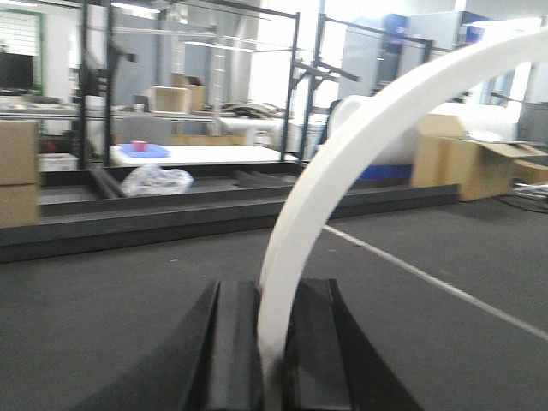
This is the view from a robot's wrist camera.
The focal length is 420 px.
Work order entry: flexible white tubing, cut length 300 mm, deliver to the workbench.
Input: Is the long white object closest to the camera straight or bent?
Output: Bent in a curve
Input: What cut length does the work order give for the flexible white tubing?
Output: The work order gives a cut length of 300 mm.
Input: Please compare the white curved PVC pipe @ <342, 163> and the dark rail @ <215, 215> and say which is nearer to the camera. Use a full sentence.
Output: Of the dark rail @ <215, 215> and the white curved PVC pipe @ <342, 163>, the one nearer the lens is the white curved PVC pipe.
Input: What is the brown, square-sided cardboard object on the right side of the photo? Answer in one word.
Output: Box
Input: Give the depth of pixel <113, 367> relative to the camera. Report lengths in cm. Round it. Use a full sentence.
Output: Pixel <113, 367> has a depth from the camera of 60 cm.
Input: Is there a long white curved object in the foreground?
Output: Yes, a long white curved object rises through the foreground.
